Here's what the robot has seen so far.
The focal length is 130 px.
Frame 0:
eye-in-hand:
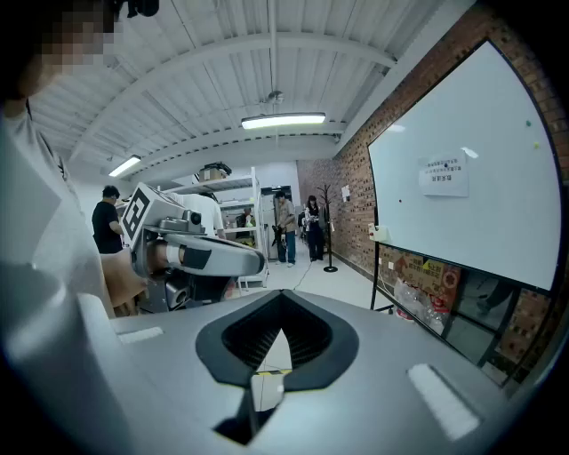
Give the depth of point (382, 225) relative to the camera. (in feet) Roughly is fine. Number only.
3

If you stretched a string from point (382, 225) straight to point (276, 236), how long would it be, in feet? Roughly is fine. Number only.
7

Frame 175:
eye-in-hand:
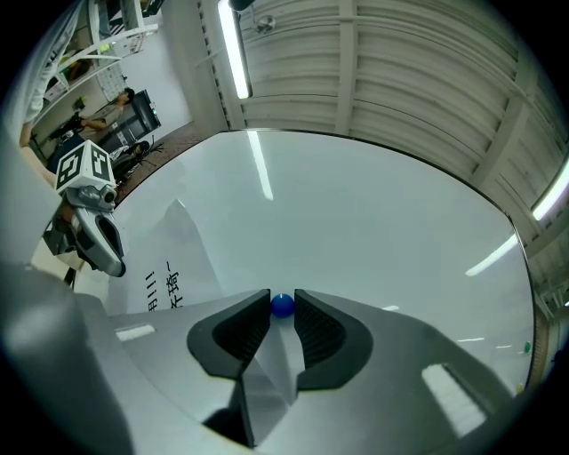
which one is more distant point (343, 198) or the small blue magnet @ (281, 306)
point (343, 198)

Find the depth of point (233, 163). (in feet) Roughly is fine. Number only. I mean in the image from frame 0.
9

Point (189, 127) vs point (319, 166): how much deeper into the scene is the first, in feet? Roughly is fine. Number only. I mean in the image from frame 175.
10

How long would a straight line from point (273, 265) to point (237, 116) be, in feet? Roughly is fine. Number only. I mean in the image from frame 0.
10

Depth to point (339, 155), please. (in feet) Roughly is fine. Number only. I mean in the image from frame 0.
8

